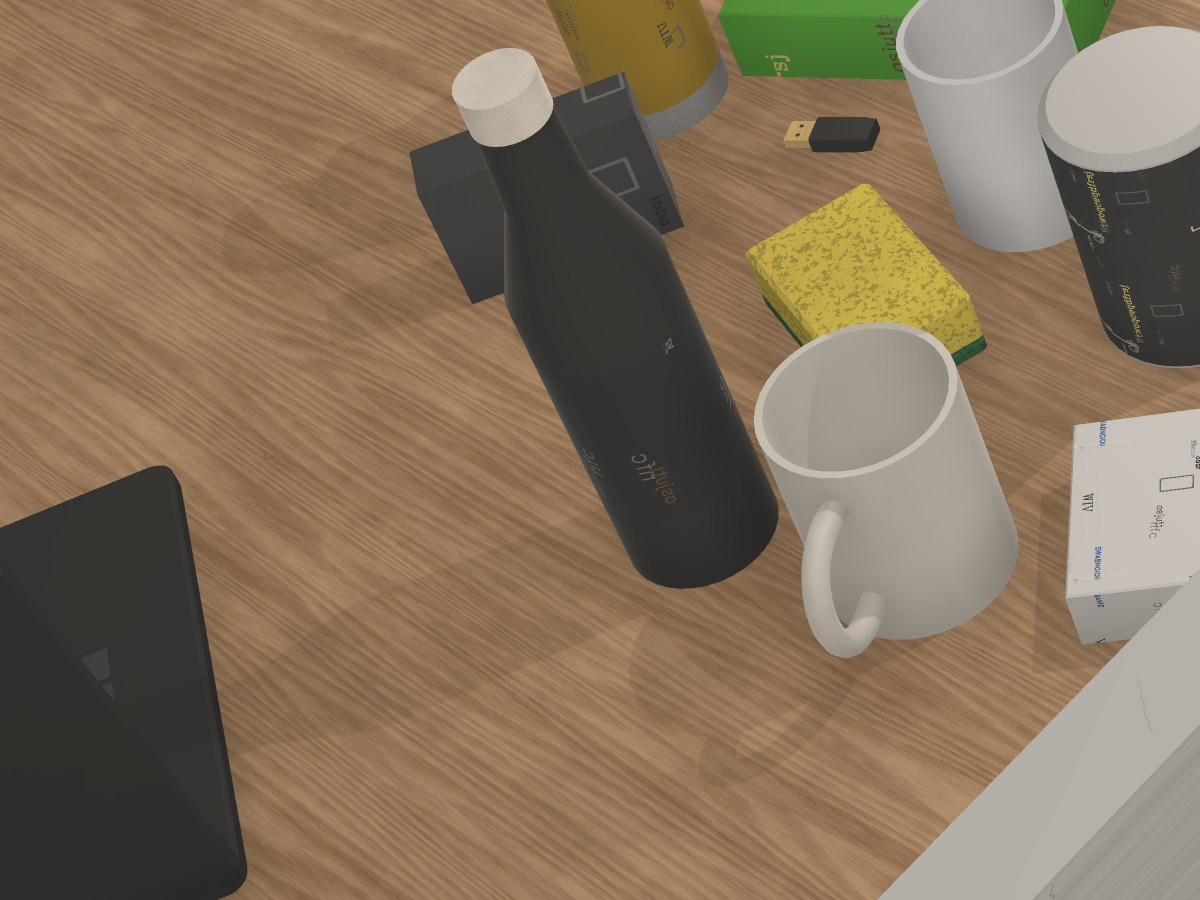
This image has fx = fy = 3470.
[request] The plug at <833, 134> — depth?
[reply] 4.7 feet from the camera.
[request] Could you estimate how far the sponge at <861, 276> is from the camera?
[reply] That's 4.4 feet.
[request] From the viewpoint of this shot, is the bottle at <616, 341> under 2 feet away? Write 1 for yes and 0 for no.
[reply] 0
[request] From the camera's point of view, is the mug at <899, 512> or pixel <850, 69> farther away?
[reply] It's pixel <850, 69>.
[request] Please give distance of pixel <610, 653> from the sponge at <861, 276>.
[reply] Somewhere around 0.6 feet.
